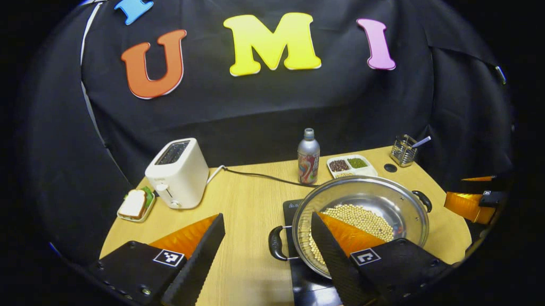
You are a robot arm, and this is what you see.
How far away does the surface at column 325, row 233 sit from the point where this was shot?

11 cm

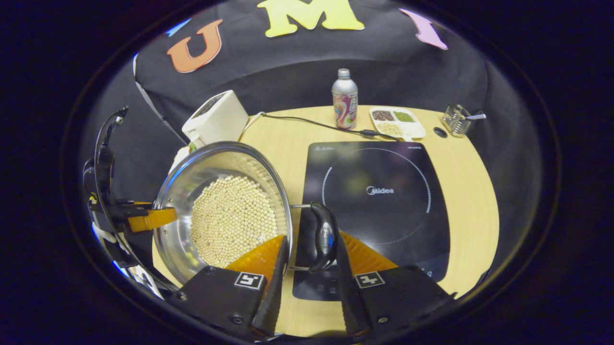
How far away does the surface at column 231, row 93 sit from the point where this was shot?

41 cm

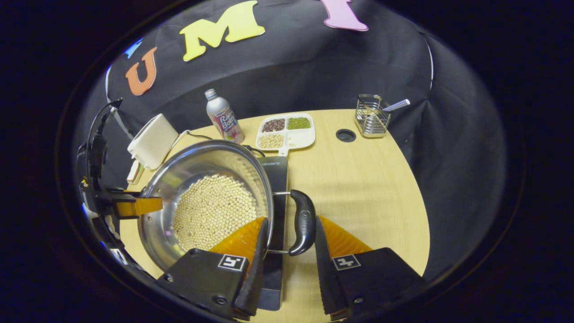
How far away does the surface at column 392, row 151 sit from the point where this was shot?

29 cm

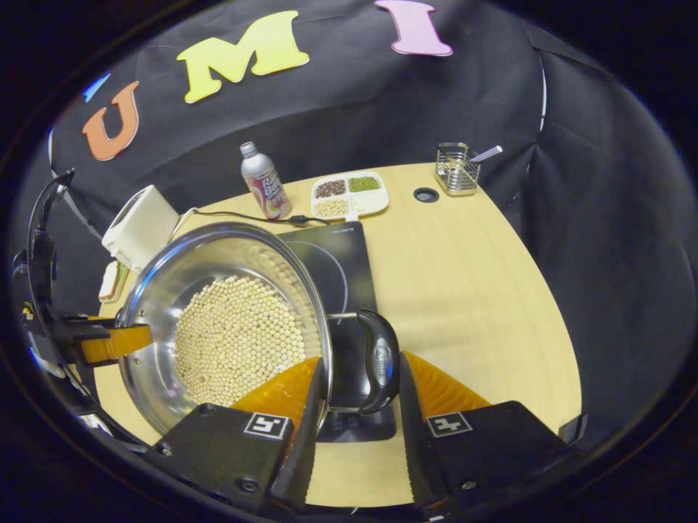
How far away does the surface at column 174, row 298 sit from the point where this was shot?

23 cm

